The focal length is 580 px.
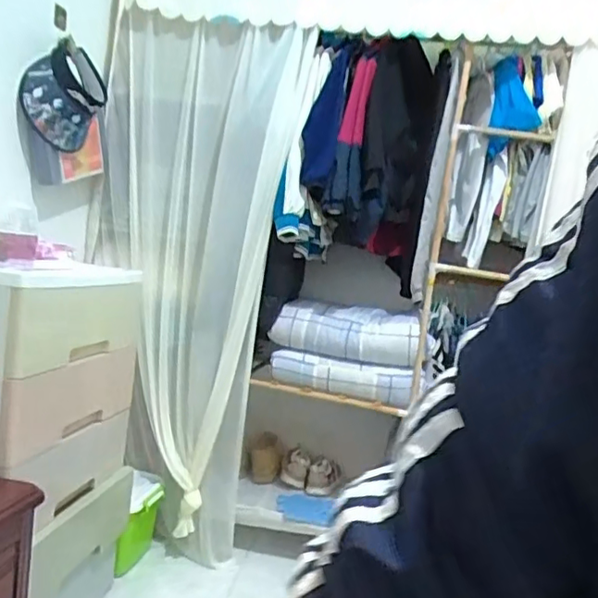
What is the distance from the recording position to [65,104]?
4.275ft

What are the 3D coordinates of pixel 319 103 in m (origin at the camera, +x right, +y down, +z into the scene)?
(0.055, -0.518, 1.544)

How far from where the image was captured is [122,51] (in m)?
1.39

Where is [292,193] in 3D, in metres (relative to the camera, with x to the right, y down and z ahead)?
(-0.015, -0.265, 1.473)

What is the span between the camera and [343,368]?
162.5 cm

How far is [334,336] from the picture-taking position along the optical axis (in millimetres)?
1622

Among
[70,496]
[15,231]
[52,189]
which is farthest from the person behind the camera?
[52,189]

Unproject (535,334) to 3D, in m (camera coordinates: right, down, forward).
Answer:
(0.090, 0.014, 0.223)

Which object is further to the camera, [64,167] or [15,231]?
[64,167]

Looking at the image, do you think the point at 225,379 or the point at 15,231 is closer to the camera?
the point at 15,231

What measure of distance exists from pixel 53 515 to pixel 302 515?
696mm

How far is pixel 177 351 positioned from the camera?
161.3cm

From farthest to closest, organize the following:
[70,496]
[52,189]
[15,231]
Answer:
[52,189] > [70,496] > [15,231]

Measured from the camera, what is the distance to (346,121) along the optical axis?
147.3 cm

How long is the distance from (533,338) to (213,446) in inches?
58.87

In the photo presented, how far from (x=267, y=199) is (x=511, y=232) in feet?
2.17

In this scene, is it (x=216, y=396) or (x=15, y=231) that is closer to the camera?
(x=15, y=231)

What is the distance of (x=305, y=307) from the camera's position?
1635 mm

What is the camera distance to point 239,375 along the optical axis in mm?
1662

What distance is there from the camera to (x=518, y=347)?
229mm

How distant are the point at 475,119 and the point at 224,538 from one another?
52.59 inches

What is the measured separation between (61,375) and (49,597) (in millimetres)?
472

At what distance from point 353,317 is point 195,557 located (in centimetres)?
78.2
